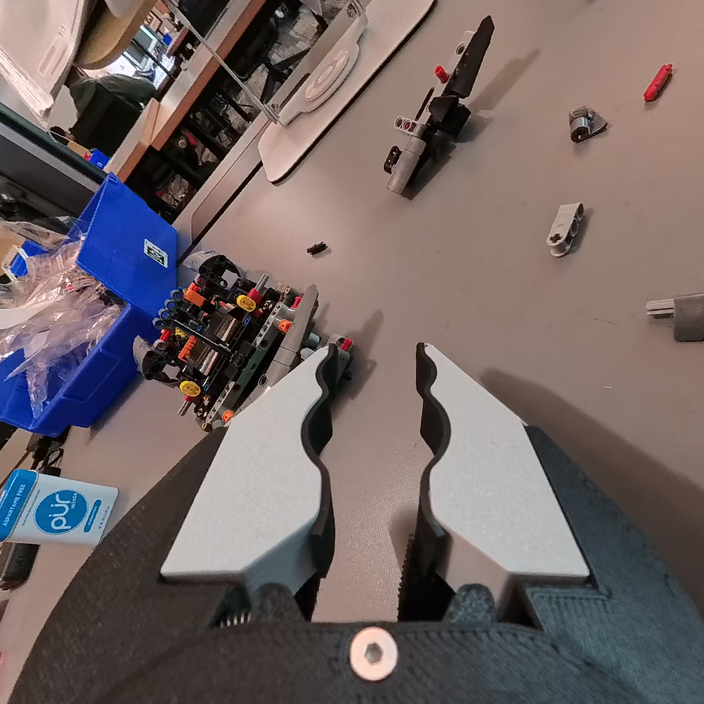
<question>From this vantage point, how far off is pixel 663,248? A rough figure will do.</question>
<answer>13 cm</answer>
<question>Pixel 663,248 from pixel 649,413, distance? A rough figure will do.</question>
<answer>6 cm</answer>
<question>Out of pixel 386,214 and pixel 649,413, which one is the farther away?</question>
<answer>pixel 386,214</answer>
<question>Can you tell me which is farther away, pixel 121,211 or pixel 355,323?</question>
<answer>pixel 121,211</answer>
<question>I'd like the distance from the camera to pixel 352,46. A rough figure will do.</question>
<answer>44 cm</answer>
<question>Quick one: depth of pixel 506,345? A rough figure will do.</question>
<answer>16 cm</answer>
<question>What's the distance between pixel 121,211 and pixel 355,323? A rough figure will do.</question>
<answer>43 cm</answer>
